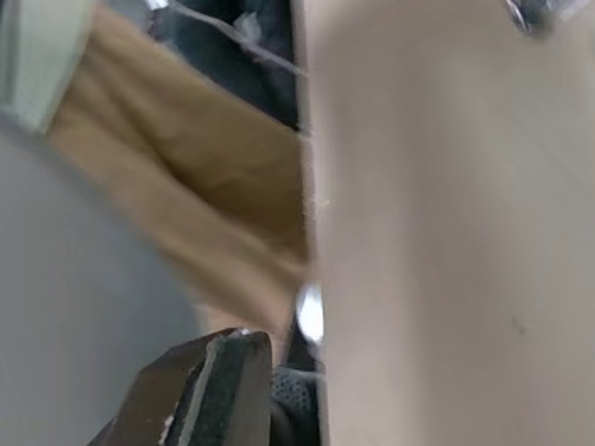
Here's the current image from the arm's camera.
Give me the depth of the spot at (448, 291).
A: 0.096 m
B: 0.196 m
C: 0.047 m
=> B
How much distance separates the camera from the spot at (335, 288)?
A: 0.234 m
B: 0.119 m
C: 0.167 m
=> A
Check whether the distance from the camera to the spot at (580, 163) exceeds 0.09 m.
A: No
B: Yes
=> B
